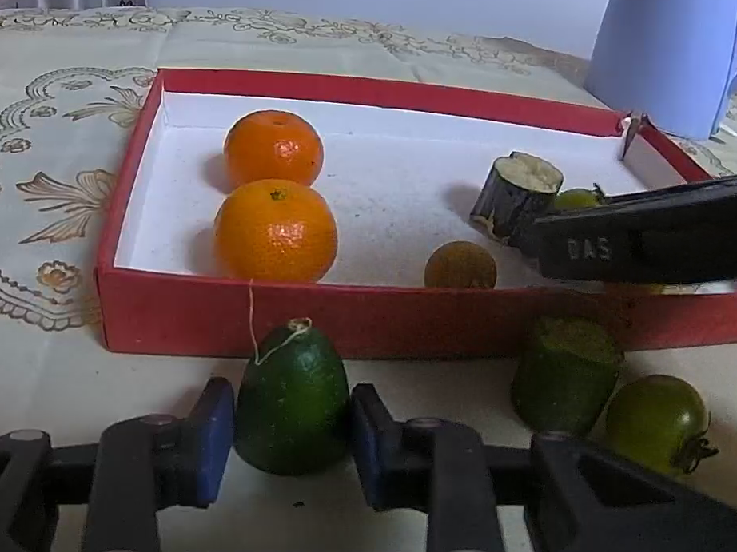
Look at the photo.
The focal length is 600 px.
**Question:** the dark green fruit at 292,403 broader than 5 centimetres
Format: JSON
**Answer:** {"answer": false}

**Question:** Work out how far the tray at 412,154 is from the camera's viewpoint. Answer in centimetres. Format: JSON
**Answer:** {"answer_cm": 32.9}

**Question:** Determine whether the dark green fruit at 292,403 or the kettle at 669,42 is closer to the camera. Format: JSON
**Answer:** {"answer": "dark green fruit"}

